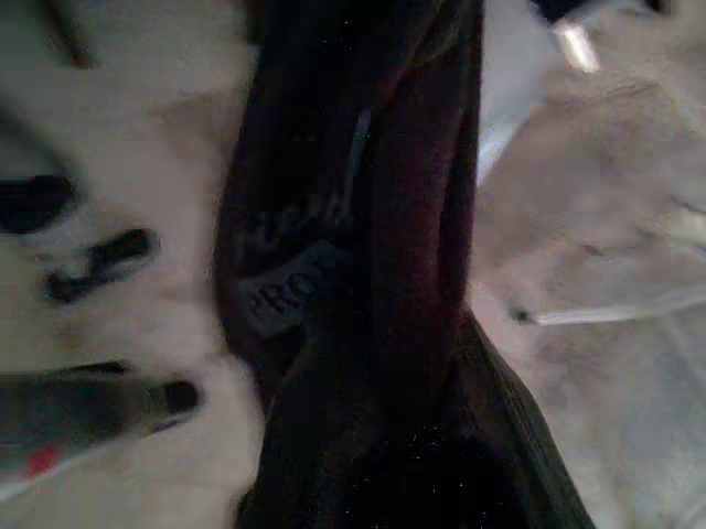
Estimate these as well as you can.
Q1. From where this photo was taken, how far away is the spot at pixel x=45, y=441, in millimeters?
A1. About 292 millimeters from the camera.

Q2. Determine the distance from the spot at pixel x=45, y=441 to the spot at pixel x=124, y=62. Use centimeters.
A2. roughly 85.9 centimeters

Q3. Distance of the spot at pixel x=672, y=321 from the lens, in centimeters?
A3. It's roughly 97.3 centimeters from the lens.

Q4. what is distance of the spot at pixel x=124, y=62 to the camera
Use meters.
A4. I'd say 0.915 meters.

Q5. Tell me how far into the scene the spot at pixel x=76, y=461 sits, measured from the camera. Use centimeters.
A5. Close to 32.1 centimeters.

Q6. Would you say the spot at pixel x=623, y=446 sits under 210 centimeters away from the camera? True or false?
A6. True

